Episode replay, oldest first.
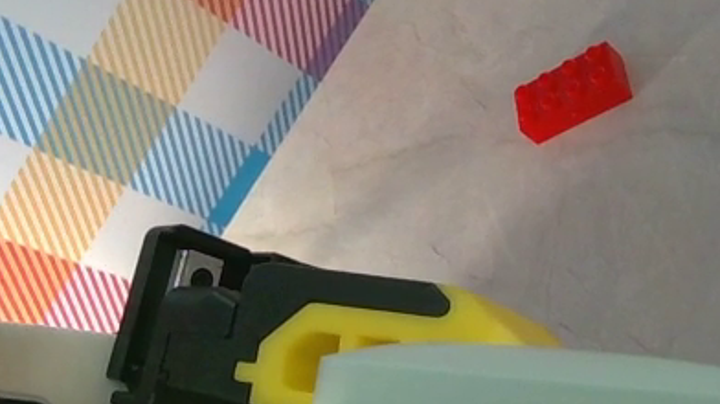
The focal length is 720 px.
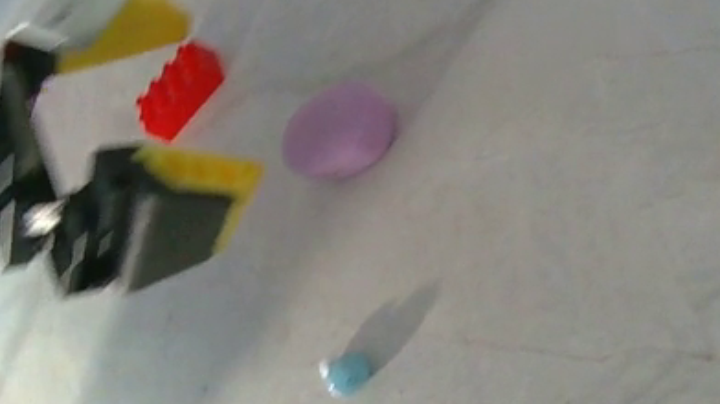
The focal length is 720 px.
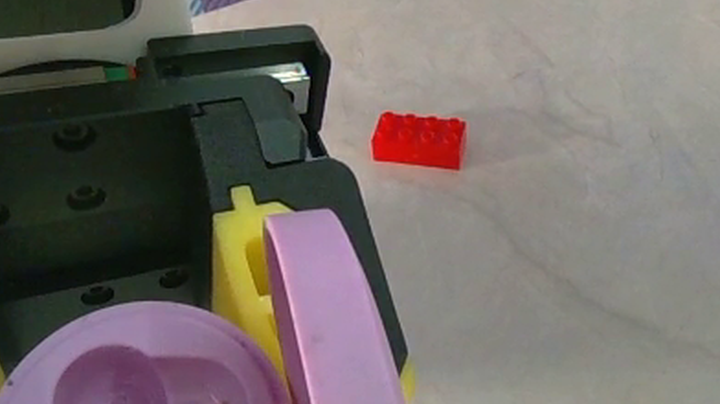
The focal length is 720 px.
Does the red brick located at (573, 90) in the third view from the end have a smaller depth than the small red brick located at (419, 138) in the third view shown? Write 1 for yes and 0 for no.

1

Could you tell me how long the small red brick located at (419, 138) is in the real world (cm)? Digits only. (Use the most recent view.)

6.6

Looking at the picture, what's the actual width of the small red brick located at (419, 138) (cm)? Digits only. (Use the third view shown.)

3.5

